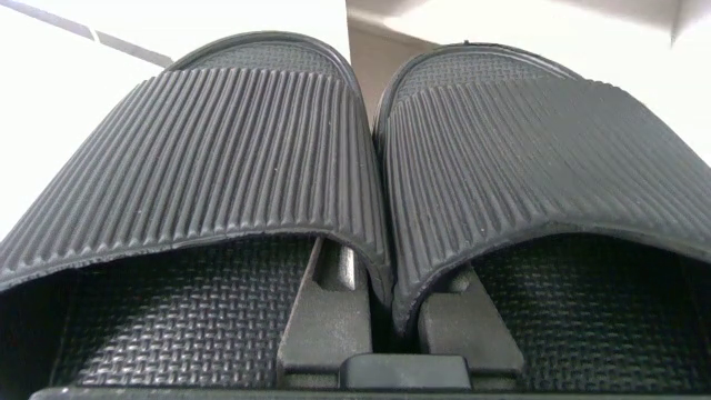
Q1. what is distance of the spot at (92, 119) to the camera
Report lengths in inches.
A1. 42.3 in

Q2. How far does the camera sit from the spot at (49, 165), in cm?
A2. 101.4 cm

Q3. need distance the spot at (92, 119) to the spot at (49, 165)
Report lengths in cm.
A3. 17.4 cm

